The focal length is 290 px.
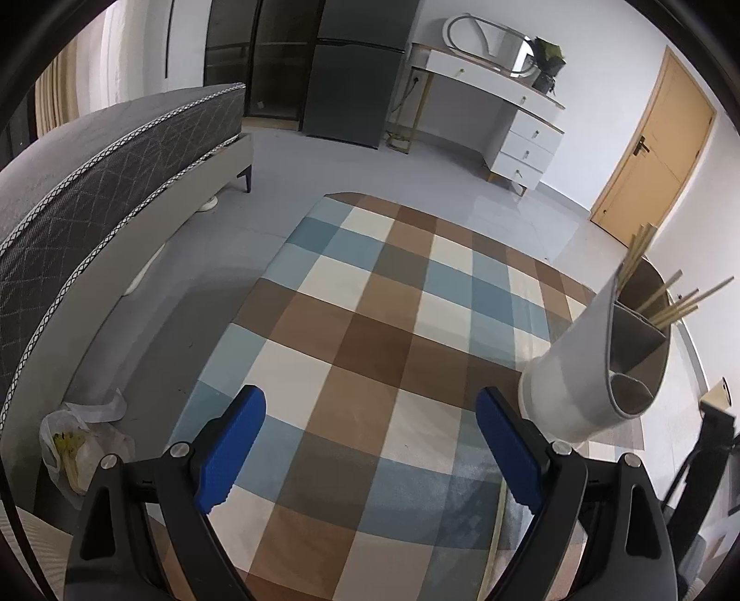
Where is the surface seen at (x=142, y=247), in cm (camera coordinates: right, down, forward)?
(-53.0, -15.9, 49.8)

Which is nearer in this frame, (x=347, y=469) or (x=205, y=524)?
(x=205, y=524)

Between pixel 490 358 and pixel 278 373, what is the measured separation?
0.704 ft

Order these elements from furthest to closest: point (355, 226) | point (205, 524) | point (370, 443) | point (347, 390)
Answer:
1. point (355, 226)
2. point (347, 390)
3. point (370, 443)
4. point (205, 524)

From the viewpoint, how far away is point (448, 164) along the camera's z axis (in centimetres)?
159.7

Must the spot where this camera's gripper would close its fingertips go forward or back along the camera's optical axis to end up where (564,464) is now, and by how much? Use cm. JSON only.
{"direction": "back", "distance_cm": 7.2}

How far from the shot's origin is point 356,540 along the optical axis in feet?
0.52

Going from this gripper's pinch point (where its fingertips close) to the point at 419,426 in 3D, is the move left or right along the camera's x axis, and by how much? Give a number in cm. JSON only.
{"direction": "right", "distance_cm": 4.3}

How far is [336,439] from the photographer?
20.6 cm

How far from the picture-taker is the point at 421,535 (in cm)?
16.8

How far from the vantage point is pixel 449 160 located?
1645mm

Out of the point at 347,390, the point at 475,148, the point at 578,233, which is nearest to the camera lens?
the point at 347,390

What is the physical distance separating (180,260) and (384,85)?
4.355ft

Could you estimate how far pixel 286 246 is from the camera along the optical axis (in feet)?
1.06

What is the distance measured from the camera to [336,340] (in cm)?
26.1

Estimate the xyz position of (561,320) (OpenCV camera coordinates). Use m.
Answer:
(0.288, 0.007, 0.356)

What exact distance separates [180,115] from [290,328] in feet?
2.16

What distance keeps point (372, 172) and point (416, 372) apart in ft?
4.14

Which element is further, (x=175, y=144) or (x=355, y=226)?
(x=175, y=144)

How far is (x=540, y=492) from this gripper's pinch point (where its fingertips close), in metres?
0.09

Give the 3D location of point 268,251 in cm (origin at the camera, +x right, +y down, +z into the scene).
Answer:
(-30.0, -19.0, 80.0)

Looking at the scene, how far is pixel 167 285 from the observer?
0.65 metres

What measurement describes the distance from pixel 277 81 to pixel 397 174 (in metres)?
1.01

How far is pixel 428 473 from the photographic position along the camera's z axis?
0.20m

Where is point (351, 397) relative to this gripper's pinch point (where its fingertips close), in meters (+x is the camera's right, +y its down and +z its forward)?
(-0.014, 0.033, 0.100)

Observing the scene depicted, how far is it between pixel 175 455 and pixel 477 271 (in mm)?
386
